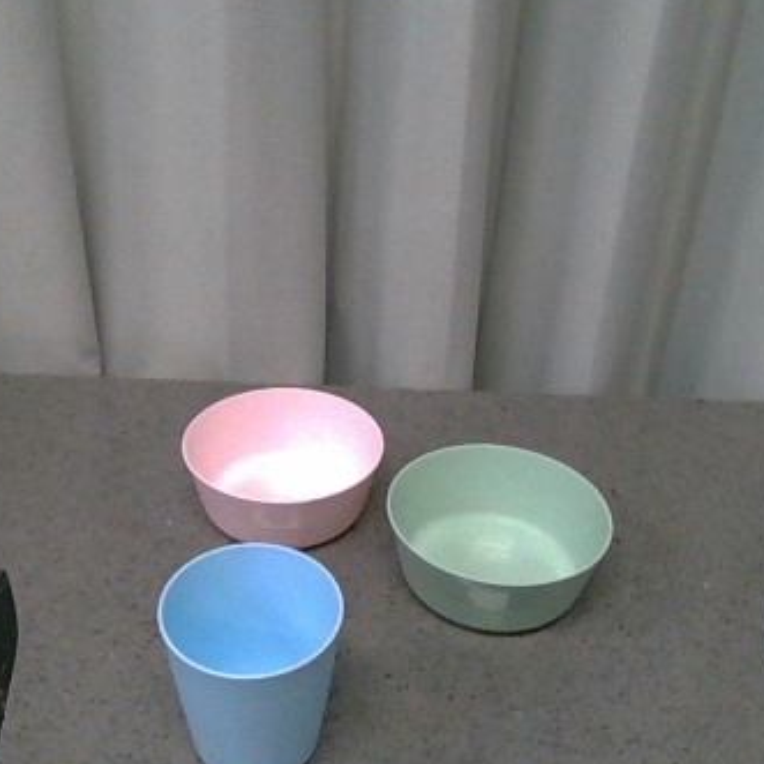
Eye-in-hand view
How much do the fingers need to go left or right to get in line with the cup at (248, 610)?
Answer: 3.2 cm left
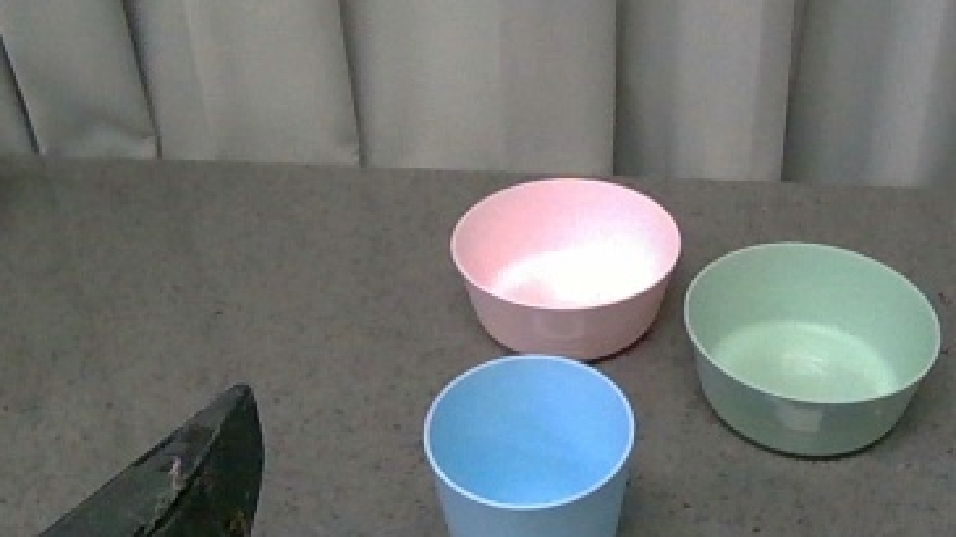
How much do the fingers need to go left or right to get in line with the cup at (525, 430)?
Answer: 3.2 cm left
